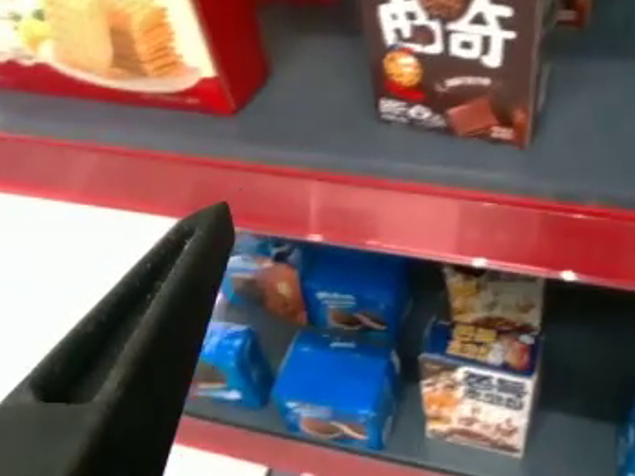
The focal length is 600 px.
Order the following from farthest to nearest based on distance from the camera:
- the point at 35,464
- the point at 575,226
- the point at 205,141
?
the point at 205,141, the point at 575,226, the point at 35,464

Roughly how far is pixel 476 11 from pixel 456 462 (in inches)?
18.43

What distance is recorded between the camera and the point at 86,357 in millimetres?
94

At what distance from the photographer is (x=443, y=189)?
31.0cm

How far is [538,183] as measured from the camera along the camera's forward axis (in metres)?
0.297

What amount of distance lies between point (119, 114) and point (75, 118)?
0.096 feet

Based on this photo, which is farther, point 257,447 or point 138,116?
point 257,447

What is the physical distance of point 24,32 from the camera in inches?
15.40

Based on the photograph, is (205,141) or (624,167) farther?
(205,141)

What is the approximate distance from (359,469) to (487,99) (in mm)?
472

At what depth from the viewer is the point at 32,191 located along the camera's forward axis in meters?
0.423

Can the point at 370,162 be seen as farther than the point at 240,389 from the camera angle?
No

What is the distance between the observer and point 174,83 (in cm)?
37.1

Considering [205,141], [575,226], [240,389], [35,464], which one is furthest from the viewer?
[240,389]

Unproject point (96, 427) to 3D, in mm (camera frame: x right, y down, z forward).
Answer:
(-28, 24, 81)

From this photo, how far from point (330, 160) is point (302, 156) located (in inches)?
0.64

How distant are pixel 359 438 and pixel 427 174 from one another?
384 mm

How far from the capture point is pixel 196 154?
361 millimetres

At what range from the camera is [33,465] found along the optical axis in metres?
0.076

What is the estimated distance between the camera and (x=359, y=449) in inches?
24.72

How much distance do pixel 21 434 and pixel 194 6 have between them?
0.951 feet

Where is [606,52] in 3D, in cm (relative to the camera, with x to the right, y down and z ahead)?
(18.4, -11.9, 36.1)

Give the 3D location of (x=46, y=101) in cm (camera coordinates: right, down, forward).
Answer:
(-17.0, -8.7, 42.0)
